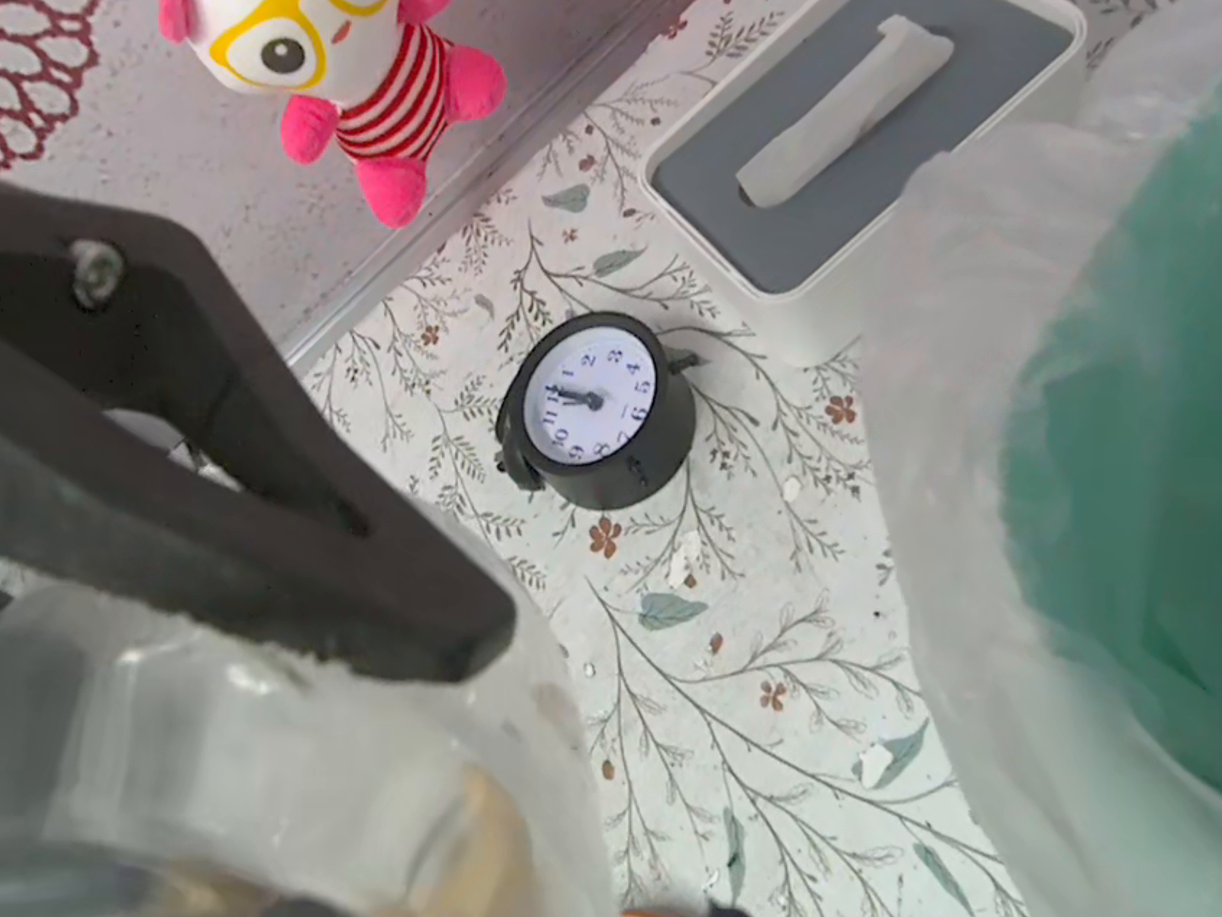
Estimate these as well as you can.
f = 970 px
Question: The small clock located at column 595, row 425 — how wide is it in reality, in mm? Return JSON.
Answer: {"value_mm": 95}

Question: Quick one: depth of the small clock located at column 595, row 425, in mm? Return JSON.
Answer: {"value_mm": 473}

